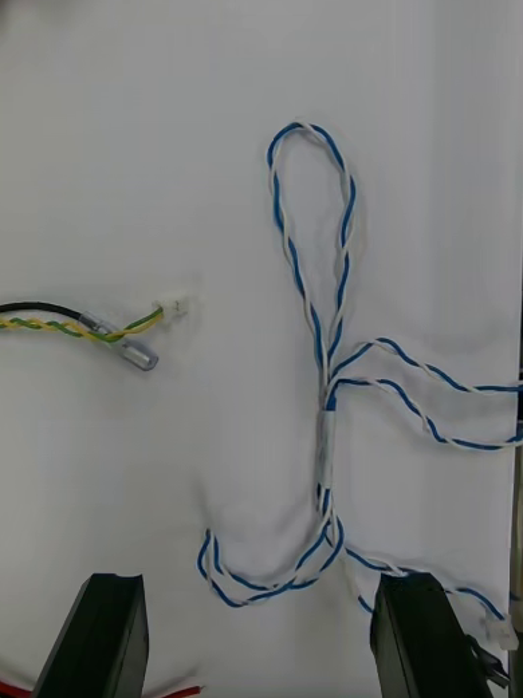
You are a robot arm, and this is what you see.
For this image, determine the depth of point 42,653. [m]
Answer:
0.156m.
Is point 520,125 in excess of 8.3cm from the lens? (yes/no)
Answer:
yes
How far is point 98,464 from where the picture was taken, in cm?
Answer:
I'd estimate 14.5cm.
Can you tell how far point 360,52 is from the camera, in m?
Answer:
Close to 0.125m.
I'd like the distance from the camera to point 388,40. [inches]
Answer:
Estimated at 4.9in.
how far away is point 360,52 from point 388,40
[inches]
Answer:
Straight line: 0.3in.
